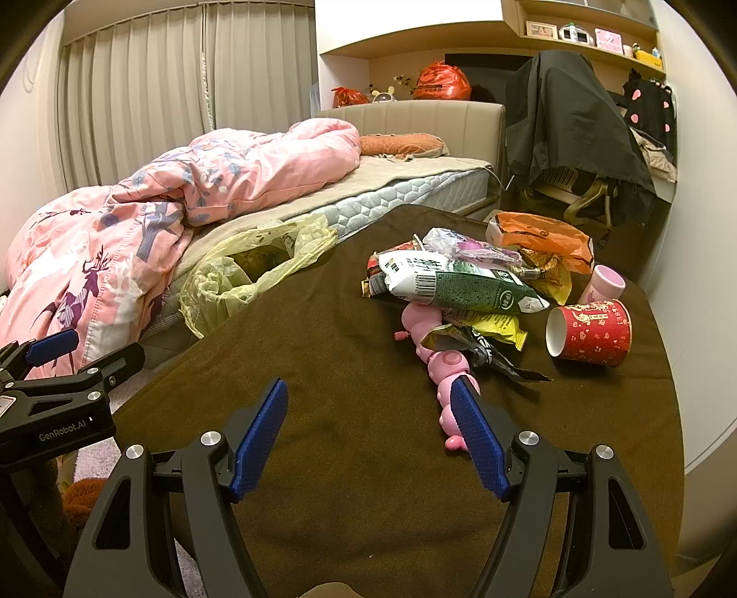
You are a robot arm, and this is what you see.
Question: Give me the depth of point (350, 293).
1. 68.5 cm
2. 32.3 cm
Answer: 2. 32.3 cm

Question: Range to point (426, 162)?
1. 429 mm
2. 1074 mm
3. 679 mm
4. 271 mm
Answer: 2. 1074 mm

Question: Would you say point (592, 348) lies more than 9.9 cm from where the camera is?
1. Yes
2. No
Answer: 1. Yes

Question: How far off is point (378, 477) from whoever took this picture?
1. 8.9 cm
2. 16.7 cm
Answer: 2. 16.7 cm

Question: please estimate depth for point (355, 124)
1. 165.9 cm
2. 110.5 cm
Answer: 1. 165.9 cm

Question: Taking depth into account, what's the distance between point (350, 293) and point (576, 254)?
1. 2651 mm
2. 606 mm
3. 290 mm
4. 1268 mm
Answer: 3. 290 mm

